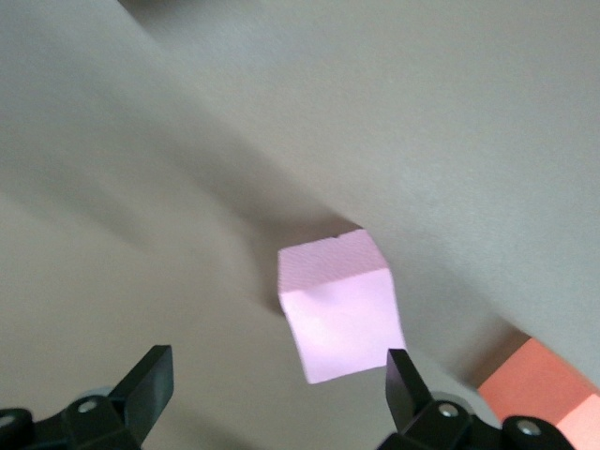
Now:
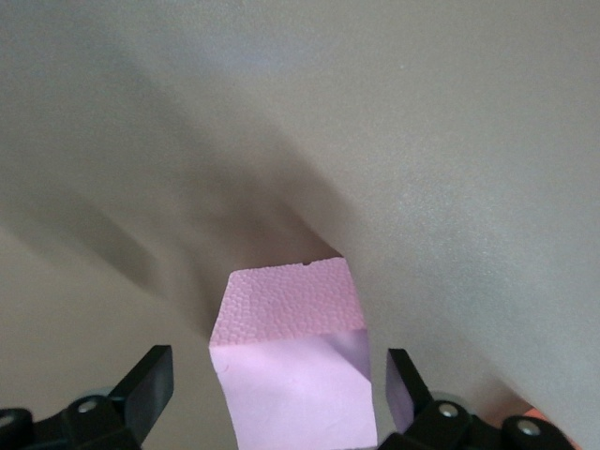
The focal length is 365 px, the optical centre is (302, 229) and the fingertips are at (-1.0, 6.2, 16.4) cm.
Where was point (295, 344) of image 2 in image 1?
[339, 285]
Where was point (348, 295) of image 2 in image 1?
[372, 251]
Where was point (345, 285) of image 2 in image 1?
[368, 245]
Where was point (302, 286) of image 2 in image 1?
[336, 250]
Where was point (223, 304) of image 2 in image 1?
[280, 269]
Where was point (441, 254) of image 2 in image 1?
[438, 218]
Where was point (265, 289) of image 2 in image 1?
[309, 256]
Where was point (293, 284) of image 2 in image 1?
[330, 250]
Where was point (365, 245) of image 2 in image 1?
[378, 217]
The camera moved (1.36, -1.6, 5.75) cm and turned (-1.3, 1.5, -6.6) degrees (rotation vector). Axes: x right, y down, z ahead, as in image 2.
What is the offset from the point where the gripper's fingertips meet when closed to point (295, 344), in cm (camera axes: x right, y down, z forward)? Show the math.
In image 1: (339, 285)
Lens distortion: small
Without the rotation = (339, 285) rotated by (1.3, -1.5, 6.6) degrees = (323, 280)
Disparity in y = 280 - 344 = -64 px
Pixels from centre = 280 - 229 = 51 px
Depth = (focal length · move down - pixels from centre · move ahead) / disparity = (365 · (-1.6) - 51 · 5.75) / (-64) = (-584 - 293.25) / (-64) = -877.25 / (-64) = 13.7 cm
Right of the camera = (x - centre x) · depth / focal length = (295 - 302) · 13.7 / 365 = -0.3 cm
Down from the camera = (y - centre y) · depth / focal length = (344 - 229) · 13.7 / 365 = 4.3 cm
Offset = (right, down, depth) - fingertips = (-0.3, 4.3, 13.7) - (-1.0, 6.2, 16.4) = (0.7, -1.9, -2.7) cm
Is that point where the fingertips would close? no
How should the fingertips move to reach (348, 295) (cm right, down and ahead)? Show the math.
In image 1: (372, 251)
Lens distortion: small
Without the rotation = (372, 251) rotated by (1.3, -1.5, 6.6) degrees = (360, 250)
Disparity in y = 250 - 295 = -45 px
Pixels from centre = 250 - 229 = 21 px
Depth = (focal length · move down - pixels from centre · move ahead) / disparity = (365 · (-1.6) - 21 · 5.75) / (-45) = (-584 - 120.75) / (-45) = -704.75 / (-45) = 15.7 cm
Right of the camera = (x - centre x) · depth / focal length = (348 - 302) · 15.7 / 365 = 2.0 cm
Down from the camera = (y - centre y) · depth / focal length = (295 - 229) · 15.7 / 365 = 2.8 cm
Offset = (right, down, depth) - fingertips = (2.0, 2.8, 15.7) - (-1.0, 6.2, 16.4) = (3.0, -3.4, -0.7) cm
Is that point where the fingertips would close? no
